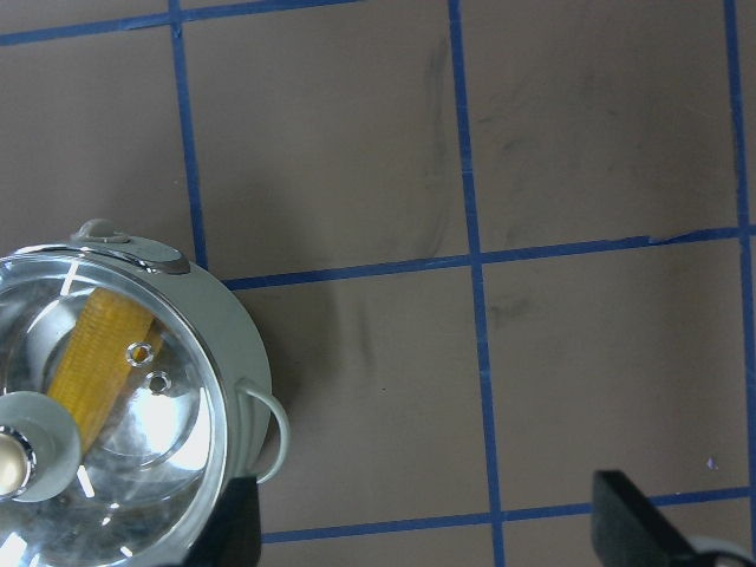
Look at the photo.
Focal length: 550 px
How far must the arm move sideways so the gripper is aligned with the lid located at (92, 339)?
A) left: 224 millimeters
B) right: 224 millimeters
A)

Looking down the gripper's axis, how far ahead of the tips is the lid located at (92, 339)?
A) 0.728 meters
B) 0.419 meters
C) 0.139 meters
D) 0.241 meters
D)

